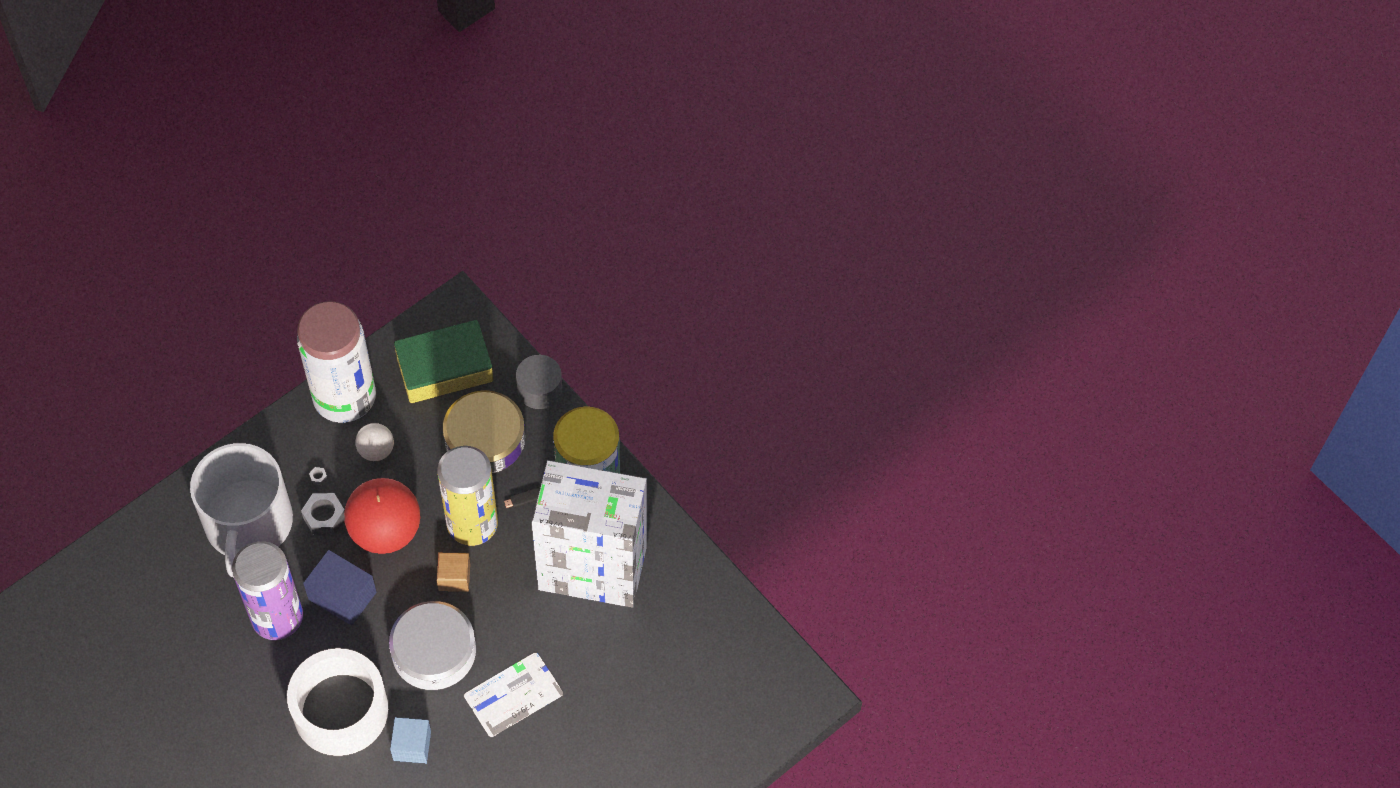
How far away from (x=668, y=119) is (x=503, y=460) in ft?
4.565

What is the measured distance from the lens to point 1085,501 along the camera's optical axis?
353.7cm

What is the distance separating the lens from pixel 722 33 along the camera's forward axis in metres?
3.909

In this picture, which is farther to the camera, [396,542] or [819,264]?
[819,264]

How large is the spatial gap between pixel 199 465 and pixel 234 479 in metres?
0.078

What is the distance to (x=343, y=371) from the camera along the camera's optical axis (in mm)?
2484

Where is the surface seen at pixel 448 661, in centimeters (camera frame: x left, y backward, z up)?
(25.0, -242.6, -26.6)

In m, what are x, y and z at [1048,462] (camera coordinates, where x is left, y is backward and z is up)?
(-0.509, -3.566, -0.100)

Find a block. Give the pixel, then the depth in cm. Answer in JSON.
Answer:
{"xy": [410, 740], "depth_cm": 238.9}

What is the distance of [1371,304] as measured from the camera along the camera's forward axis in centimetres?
370.0

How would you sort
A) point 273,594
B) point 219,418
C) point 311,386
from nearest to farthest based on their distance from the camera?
point 273,594, point 311,386, point 219,418

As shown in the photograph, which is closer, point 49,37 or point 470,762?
point 470,762

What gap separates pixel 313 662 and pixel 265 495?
218 mm

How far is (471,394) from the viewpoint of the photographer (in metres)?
2.565

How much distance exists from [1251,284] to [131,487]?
5.567 feet

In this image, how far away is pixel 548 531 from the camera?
7.758ft

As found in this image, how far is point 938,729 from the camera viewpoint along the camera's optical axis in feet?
11.063

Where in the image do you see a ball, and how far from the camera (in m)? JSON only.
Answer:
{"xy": [374, 442], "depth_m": 2.534}

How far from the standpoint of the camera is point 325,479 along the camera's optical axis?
8.369 feet
